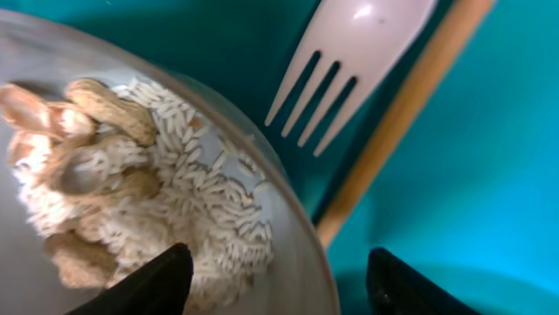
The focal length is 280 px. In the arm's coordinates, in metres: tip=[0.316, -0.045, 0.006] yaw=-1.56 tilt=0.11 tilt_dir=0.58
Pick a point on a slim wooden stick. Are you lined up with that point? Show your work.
Slim wooden stick: at (463, 20)
Where the gripper would land: (278, 253)
Offset right in the image ≈ 0.045 m
Offset up in the image ≈ 0.073 m
Image right, in the arm's axes = (cos(yaw), sin(yaw)) = (cos(-1.56), sin(-1.56)) = (0.011, -1.000)
Image up, in the arm's axes = (-sin(yaw), cos(yaw)) = (1.000, 0.011)
Move = offset right · image right + offset up · image up = 0.045 · (0.011, -1.000) + 0.073 · (1.000, 0.011) = (0.073, -0.044) m
New position = tip + move = (0.316, -0.045) + (0.073, -0.044) = (0.389, -0.089) m
Distance to move = √(0.073² + (-0.044)²) = 0.085 m
Lined up (within 0.02 m)? 0.085 ≥ 0.02, so no
